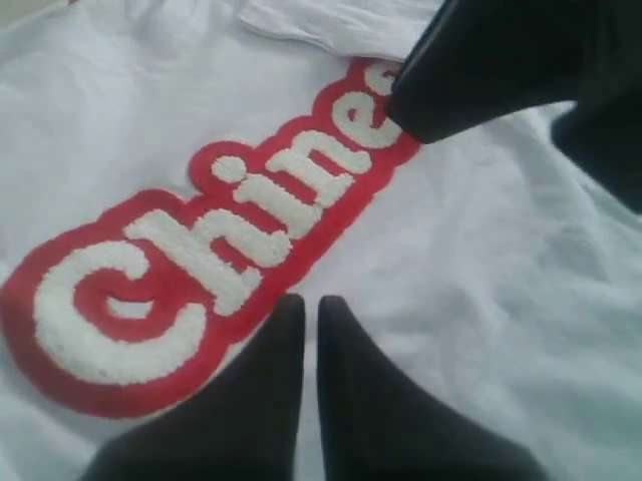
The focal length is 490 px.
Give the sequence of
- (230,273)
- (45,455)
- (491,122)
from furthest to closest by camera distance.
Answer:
1. (491,122)
2. (230,273)
3. (45,455)

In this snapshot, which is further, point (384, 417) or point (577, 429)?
point (577, 429)

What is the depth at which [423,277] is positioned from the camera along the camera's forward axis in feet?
0.773

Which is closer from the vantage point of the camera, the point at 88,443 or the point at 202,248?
the point at 88,443

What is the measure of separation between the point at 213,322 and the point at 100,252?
59 mm

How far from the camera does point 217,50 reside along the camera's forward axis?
0.296m

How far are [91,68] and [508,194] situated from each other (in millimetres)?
231

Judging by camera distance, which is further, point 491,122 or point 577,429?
point 491,122

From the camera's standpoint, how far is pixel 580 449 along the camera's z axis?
204 mm

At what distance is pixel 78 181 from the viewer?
23.3cm

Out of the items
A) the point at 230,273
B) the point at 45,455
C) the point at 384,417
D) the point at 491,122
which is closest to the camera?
the point at 384,417

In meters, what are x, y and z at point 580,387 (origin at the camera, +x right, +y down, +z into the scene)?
(0.115, 0.074, 0.219)

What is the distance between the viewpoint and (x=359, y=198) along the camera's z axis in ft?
0.836

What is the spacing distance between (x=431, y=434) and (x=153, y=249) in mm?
180

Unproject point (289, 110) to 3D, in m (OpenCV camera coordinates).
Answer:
(-0.017, -0.061, 0.281)

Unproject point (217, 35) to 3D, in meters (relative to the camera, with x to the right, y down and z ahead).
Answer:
(-0.062, -0.111, 0.303)

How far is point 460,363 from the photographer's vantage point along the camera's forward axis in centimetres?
21.6

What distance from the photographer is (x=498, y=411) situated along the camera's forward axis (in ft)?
0.680

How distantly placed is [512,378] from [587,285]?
0.069 meters

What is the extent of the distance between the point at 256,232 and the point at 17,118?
0.129 meters

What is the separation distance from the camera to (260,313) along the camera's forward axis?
0.213 m

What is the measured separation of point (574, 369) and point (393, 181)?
0.398ft

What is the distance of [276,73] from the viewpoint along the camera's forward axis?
0.294 m
